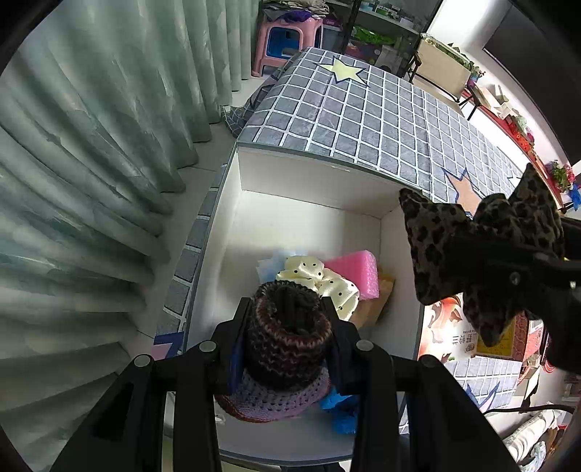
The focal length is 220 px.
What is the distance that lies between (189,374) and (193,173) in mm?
963

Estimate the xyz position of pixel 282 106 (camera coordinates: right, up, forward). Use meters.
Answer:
(-0.004, 0.237, 0.323)

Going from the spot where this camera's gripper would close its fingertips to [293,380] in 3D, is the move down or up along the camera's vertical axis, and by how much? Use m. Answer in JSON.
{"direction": "down", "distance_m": 0.018}

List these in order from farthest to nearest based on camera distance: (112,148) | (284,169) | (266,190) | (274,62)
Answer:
(274,62)
(112,148)
(266,190)
(284,169)

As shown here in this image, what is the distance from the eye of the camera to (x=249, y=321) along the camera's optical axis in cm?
9.2

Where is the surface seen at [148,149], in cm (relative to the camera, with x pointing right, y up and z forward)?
(-42.1, 30.3, 54.6)

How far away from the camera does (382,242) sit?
28.0 centimetres

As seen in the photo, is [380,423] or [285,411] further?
[285,411]

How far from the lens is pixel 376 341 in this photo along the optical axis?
0.236 metres

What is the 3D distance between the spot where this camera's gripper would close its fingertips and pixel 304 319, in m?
0.040

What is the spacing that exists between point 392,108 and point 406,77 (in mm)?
1071

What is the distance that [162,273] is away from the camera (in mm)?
775

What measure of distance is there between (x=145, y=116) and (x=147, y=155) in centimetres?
16.0

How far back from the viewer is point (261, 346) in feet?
0.256

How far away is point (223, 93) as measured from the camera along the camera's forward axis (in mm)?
858

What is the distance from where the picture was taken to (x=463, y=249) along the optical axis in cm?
7.0

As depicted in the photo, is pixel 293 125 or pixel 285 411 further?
pixel 293 125

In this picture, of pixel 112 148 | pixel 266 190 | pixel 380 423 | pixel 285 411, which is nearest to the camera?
pixel 380 423

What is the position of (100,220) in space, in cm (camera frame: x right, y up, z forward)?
(-42.4, 6.1, 37.8)

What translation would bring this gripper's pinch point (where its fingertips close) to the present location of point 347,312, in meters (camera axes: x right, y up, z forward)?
(0.053, -0.021, 0.048)

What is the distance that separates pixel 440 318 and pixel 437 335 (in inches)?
0.80

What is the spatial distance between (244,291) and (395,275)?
17.4 cm

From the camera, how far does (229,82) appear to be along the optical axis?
0.844 meters

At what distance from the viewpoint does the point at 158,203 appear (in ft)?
2.367

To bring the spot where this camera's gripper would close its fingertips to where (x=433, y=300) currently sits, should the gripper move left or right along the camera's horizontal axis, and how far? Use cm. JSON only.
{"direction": "right", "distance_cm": 7.4}

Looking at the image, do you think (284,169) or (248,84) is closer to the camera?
(284,169)

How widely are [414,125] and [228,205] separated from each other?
1.341 ft
